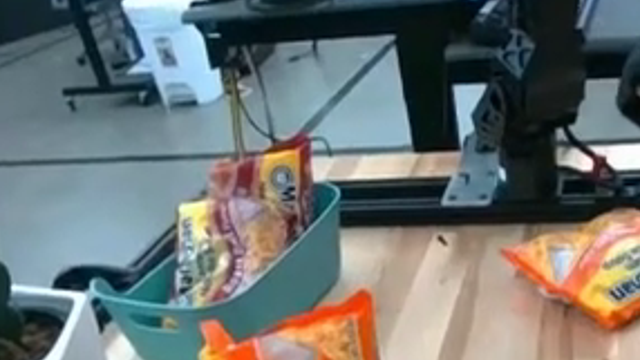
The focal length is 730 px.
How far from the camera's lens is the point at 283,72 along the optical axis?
464.4 centimetres

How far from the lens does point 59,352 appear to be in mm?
389

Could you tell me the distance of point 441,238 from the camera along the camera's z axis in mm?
692

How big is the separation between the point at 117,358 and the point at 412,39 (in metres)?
0.67

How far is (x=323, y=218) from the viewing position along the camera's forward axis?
1.994 ft

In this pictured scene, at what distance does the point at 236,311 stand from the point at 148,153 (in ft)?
11.41

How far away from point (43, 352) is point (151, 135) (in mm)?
3829

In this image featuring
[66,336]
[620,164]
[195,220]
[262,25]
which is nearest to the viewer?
[66,336]

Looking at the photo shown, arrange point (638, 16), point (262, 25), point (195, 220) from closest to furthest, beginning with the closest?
1. point (195, 220)
2. point (638, 16)
3. point (262, 25)

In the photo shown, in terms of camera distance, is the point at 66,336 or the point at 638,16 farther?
the point at 638,16

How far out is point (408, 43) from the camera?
3.609 feet

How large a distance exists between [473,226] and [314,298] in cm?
18.2

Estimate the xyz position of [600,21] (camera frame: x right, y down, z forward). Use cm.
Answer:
(40.5, -22.8, 103.6)

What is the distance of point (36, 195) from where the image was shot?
11.908ft

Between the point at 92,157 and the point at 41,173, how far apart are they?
0.26 metres

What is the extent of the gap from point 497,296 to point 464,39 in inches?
22.57

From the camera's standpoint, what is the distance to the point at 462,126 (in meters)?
1.13

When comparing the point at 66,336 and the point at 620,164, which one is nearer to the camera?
the point at 66,336

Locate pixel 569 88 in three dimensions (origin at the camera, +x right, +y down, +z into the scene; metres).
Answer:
(0.215, -0.079, 0.615)

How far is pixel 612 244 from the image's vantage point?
0.57 metres

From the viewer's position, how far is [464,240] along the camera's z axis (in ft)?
2.23

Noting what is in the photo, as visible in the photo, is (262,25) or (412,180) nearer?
(412,180)

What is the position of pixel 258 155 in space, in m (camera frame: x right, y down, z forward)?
(-0.053, -0.020, 0.674)
